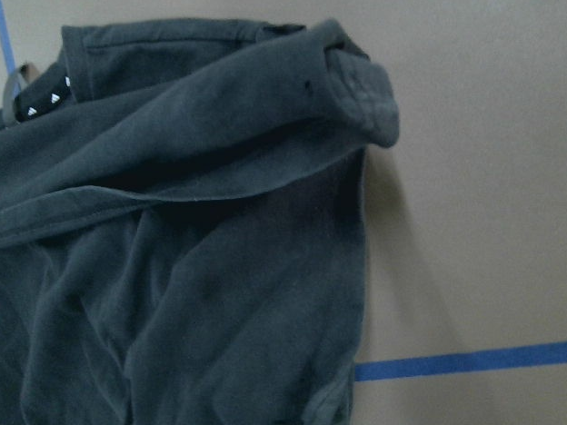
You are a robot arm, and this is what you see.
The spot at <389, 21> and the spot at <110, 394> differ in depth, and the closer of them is the spot at <389, 21>.
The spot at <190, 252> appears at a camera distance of 23 centimeters.
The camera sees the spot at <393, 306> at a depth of 21 centimeters.
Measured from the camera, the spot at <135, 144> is 23 centimeters away.
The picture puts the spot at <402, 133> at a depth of 20 centimeters.
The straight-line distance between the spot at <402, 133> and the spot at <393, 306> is 8 centimeters.
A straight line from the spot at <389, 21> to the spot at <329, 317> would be 15 centimeters long.
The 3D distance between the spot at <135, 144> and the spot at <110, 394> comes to 16 centimeters.
